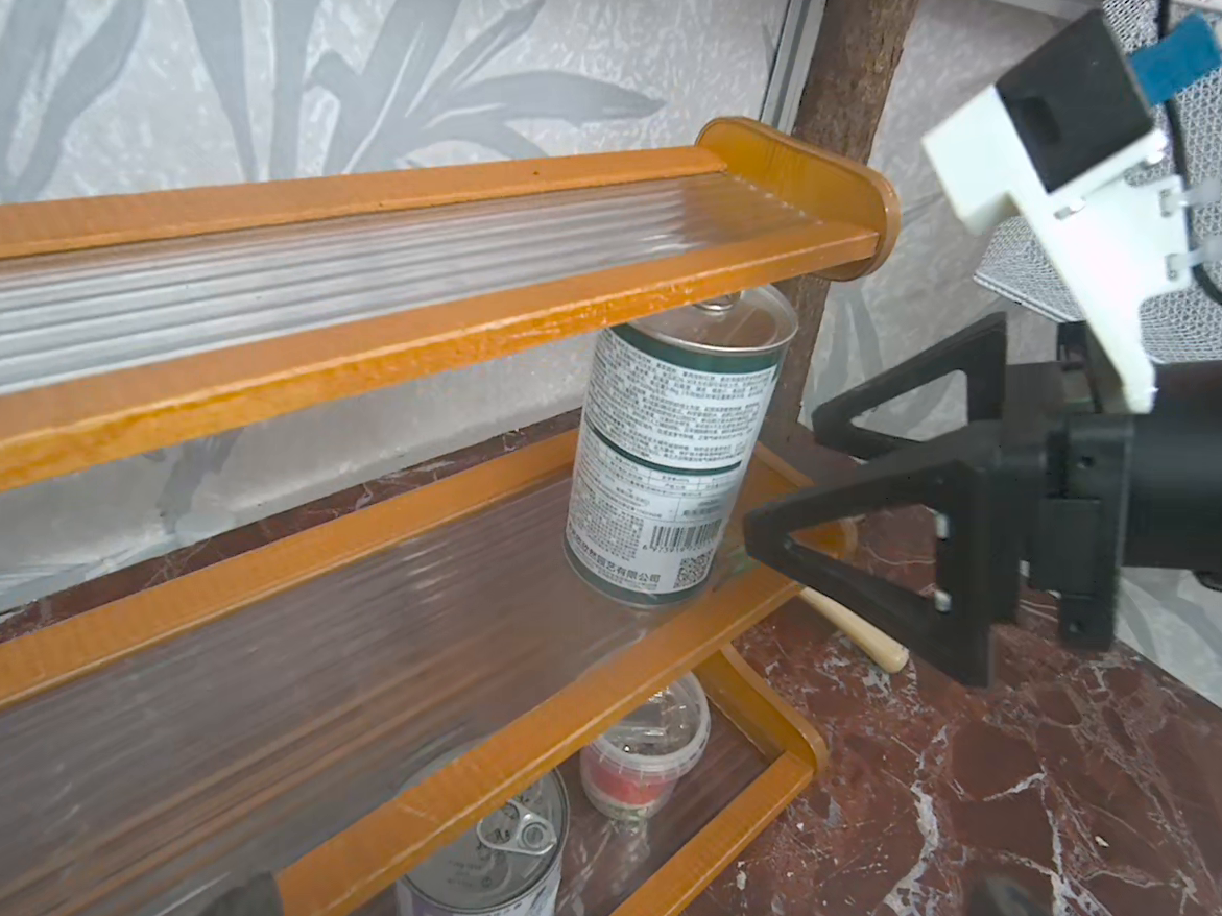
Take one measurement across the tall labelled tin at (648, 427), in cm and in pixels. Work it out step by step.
Physical size ≈ 6.8 cm
Edge pixels: (583, 405), (750, 463)
Apparent size = √((750 - 583)² + (463 - 405)²) = 177 px
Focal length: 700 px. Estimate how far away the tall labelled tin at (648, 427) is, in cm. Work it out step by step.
Depth = focal length · physical size / apparent size = 700 · 6.8 / 177 = 26.9 cm
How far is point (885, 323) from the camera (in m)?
0.73
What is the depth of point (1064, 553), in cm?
18.8
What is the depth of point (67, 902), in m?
0.20
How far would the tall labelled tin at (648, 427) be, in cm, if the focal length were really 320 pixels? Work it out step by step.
Depth = focal length · physical size / apparent size = 320 · 6.8 / 177 = 12.3 cm
